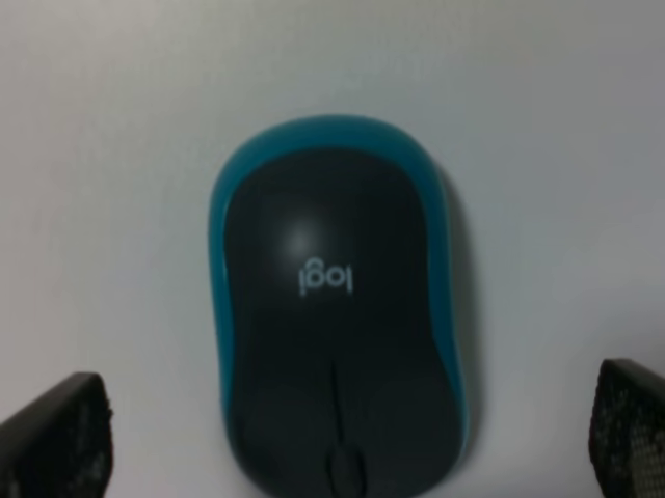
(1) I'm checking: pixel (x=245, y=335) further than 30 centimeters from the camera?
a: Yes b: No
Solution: b
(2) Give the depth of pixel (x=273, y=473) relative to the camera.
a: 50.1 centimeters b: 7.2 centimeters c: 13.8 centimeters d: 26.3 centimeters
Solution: c
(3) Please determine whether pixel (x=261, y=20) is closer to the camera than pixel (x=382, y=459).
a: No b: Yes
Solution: a
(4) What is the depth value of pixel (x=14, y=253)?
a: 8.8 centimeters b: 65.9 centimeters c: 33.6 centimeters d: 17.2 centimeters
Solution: d
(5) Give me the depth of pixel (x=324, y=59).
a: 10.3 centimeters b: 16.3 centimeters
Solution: b
